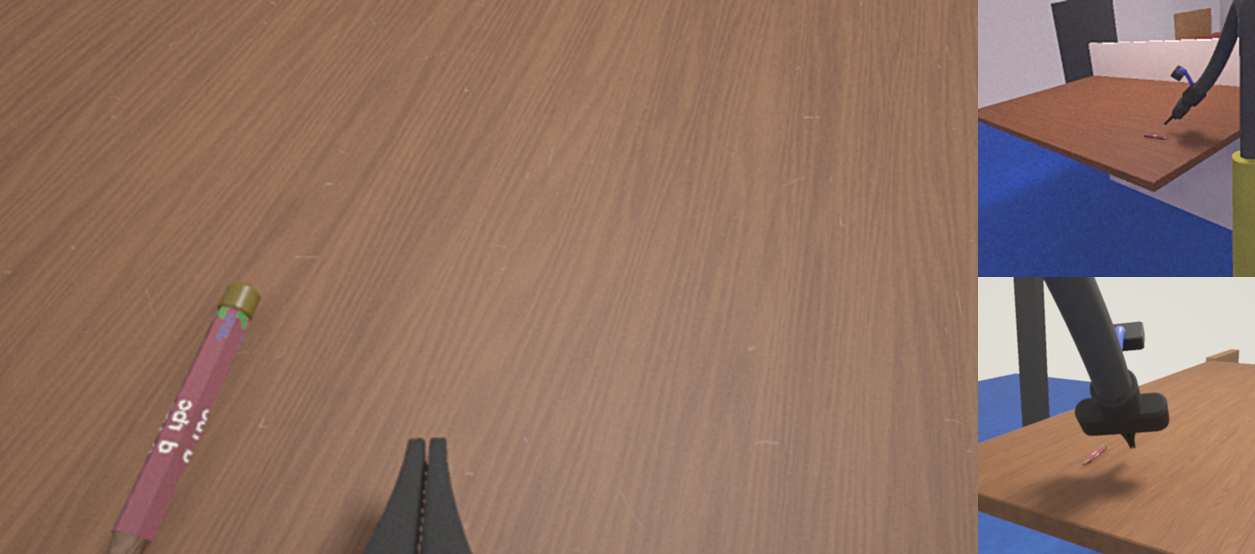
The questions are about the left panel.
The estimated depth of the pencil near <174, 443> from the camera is one hundred eighty-seven millimetres.
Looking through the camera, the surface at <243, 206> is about two hundred forty-three millimetres away.
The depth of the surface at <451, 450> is two hundred six millimetres.
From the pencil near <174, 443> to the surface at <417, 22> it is two hundred five millimetres.
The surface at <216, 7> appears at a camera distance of two hundred ninety-seven millimetres.
